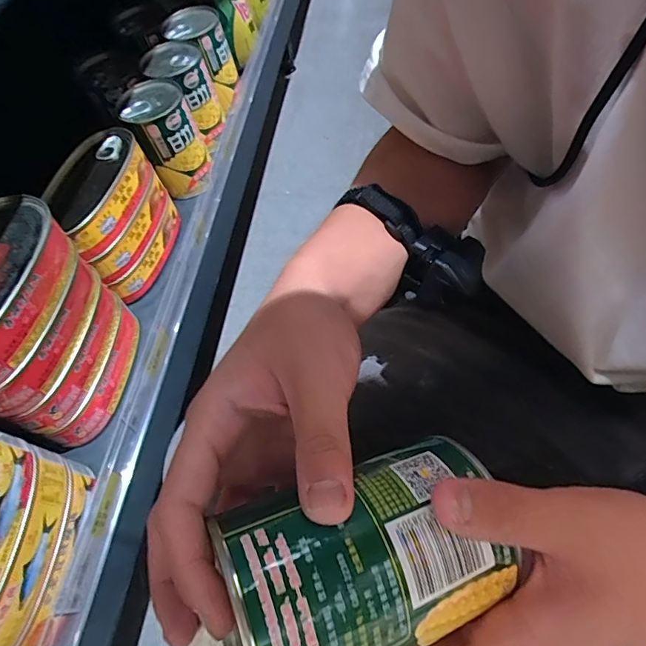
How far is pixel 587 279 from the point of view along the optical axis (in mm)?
253

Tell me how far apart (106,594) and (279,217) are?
0.58 metres

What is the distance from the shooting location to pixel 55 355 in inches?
13.66

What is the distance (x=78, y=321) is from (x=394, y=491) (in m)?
0.30

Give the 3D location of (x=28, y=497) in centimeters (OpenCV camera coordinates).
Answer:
(-19.4, 11.4, 30.7)

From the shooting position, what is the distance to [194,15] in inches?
22.98

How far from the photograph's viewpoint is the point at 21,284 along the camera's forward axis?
0.30 meters

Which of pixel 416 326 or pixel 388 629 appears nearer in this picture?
pixel 388 629

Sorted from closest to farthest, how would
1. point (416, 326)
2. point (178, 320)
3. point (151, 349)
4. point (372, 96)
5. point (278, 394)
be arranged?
point (278, 394) → point (372, 96) → point (416, 326) → point (151, 349) → point (178, 320)

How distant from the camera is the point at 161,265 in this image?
506mm

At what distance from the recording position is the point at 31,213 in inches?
13.28

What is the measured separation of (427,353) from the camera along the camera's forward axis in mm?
387

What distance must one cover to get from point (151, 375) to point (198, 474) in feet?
0.90

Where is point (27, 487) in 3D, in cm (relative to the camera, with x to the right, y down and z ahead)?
(-19.5, 10.8, 30.9)

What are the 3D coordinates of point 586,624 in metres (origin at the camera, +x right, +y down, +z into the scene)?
(0.096, 0.110, 0.170)

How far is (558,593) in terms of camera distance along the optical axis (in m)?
0.17

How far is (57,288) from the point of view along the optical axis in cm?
33.9

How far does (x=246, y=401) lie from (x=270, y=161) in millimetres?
720

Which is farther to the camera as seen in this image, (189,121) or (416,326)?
(189,121)

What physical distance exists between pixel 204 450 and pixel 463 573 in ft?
0.36

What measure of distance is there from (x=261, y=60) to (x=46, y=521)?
655 millimetres

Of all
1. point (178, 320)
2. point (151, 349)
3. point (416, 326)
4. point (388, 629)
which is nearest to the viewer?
point (388, 629)
